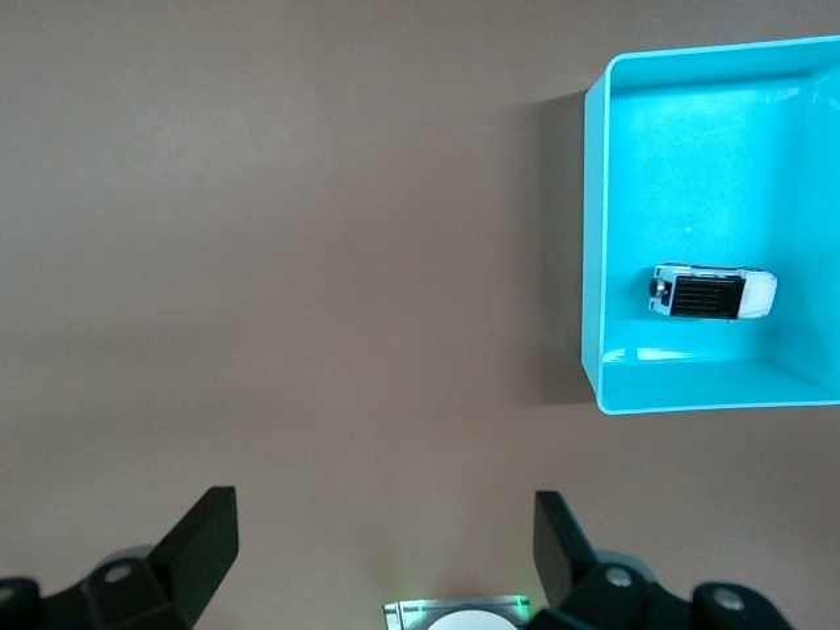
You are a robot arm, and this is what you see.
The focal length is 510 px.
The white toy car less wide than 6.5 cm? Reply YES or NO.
YES

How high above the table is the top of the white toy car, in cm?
3.6 cm

